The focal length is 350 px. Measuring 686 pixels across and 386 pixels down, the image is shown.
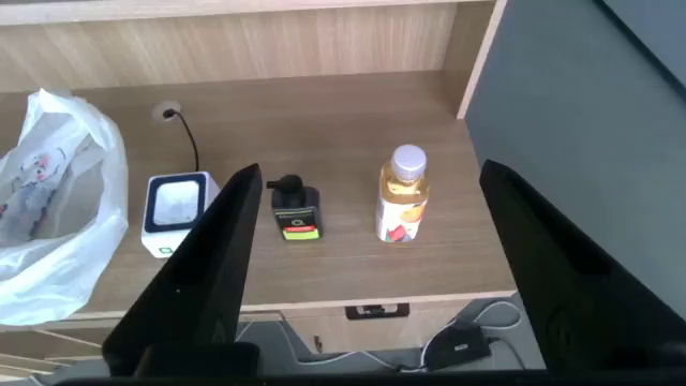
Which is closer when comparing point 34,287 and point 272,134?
point 34,287

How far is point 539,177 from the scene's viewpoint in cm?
144.6

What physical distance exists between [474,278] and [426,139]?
26.2cm

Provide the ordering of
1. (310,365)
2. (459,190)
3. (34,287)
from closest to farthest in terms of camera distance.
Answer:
(34,287) → (459,190) → (310,365)

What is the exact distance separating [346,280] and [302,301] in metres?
0.069

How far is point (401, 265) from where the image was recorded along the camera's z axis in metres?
0.519

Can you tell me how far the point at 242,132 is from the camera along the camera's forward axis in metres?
0.648

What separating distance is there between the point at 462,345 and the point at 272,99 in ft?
3.038

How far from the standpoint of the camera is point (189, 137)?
64.1cm

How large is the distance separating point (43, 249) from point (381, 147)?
1.699 feet

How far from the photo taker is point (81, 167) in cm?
62.5

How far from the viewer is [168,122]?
0.660 metres

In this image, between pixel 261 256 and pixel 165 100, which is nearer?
pixel 261 256

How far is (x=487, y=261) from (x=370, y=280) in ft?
0.603

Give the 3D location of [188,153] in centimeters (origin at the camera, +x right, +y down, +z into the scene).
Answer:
(-27.2, -6.6, 62.3)

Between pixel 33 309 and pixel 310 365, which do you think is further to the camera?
pixel 310 365

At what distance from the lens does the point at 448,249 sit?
536 millimetres

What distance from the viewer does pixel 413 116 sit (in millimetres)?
673

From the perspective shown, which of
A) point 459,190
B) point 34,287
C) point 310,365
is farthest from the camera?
point 310,365

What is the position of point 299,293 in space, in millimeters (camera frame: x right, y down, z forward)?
(-58, 146, 493)

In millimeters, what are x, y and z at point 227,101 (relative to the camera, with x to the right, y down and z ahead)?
(-222, -176, 687)

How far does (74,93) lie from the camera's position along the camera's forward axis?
70.9 cm

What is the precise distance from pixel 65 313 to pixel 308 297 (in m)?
0.335
